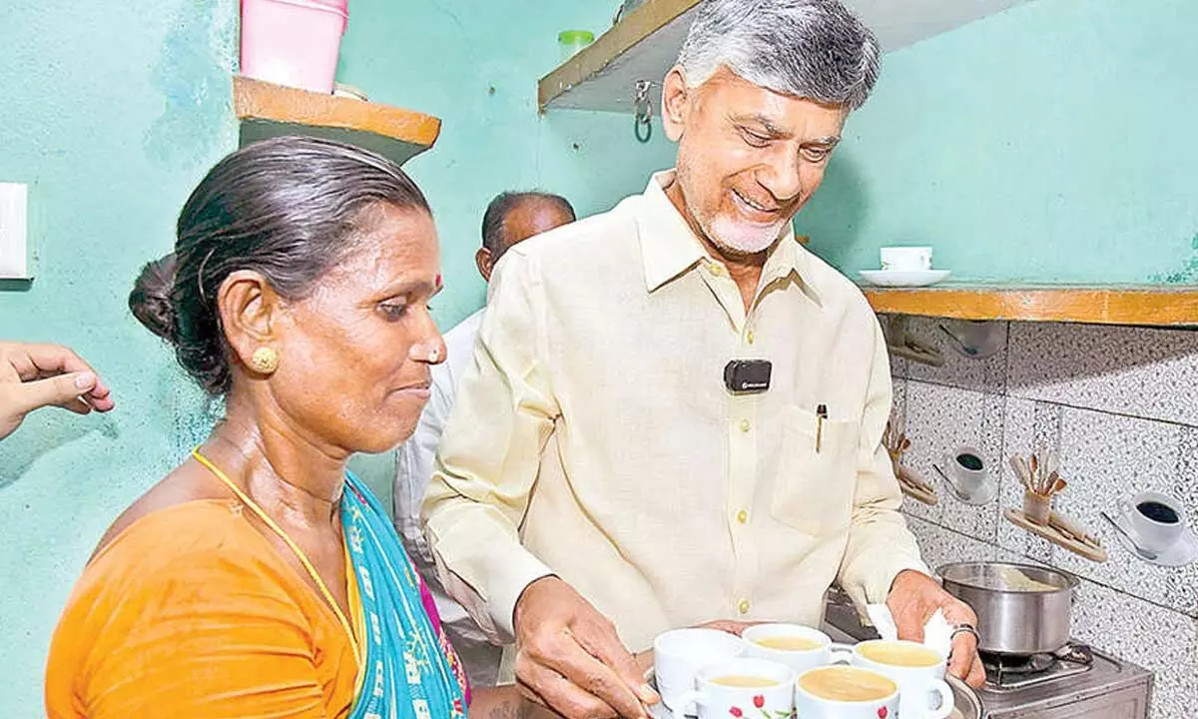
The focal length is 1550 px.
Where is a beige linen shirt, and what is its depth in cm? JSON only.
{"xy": [669, 435], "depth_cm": 164.8}
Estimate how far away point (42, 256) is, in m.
1.581
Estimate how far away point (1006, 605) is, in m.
1.939
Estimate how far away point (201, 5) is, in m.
1.618
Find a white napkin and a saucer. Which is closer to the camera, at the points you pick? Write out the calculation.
White napkin: pixel (929, 629), depth ≈ 150.6 cm
Saucer: pixel (903, 277), depth ≈ 210.2 cm
Depths: 150.6 < 210.2
Closer: white napkin
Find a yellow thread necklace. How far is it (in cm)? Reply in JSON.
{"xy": [288, 543], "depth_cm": 126.9}
